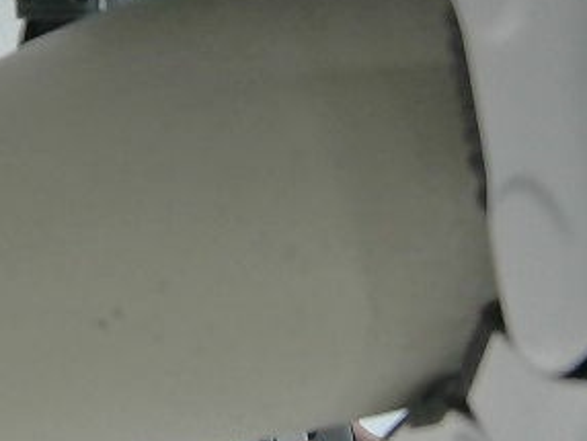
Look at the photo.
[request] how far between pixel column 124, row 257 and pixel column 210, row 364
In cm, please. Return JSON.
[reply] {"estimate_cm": 1.5}
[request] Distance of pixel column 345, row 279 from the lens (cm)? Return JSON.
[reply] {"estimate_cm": 10.2}
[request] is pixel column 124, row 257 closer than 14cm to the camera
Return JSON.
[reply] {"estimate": true}
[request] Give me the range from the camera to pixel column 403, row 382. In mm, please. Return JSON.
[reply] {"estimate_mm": 109}
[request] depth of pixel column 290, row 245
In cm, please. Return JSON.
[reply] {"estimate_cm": 10.2}
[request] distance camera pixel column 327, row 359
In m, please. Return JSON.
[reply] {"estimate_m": 0.106}
